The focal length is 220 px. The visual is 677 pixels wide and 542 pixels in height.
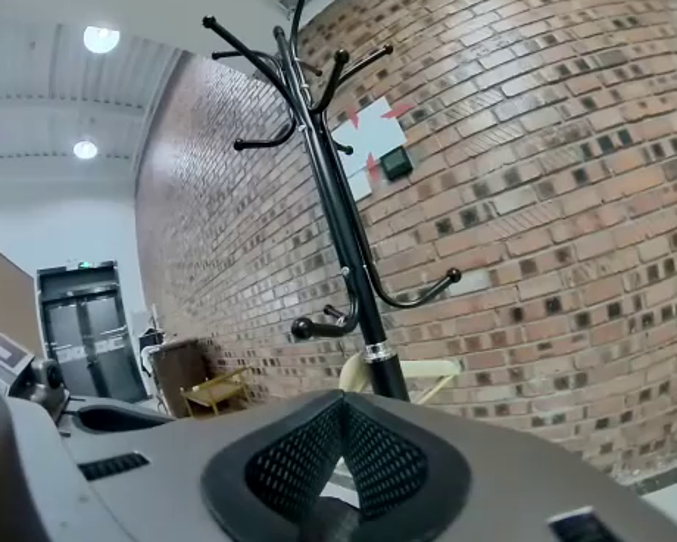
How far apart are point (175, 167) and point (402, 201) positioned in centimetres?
257.2

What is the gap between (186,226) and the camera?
186.2cm

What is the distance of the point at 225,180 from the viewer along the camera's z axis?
4.399ft

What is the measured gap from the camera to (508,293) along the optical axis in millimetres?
524

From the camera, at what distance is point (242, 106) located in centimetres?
120.0

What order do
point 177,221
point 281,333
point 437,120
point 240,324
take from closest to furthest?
point 437,120
point 281,333
point 240,324
point 177,221

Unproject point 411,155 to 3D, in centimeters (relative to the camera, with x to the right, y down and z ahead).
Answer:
(23.0, -37.6, 65.4)

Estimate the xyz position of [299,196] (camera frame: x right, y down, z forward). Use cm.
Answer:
(-17.3, -32.8, 95.7)

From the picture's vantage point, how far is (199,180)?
1.62 meters

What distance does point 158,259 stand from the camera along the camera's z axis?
109.04 inches

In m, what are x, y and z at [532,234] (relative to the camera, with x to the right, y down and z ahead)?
(0.517, -0.104, 0.475)

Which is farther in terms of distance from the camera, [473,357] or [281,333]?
[281,333]

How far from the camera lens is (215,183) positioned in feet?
4.72

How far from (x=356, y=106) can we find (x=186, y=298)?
7.464ft

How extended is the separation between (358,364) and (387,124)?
0.76 metres

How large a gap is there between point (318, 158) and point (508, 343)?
682 millimetres

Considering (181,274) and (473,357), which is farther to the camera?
(181,274)

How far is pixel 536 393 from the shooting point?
468 mm

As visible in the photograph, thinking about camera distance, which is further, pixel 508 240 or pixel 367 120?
pixel 367 120

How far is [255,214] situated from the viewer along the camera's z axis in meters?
1.16

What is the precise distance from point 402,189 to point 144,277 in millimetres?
5176

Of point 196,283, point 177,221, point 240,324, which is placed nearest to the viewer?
point 240,324

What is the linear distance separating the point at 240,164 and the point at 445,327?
1366 mm
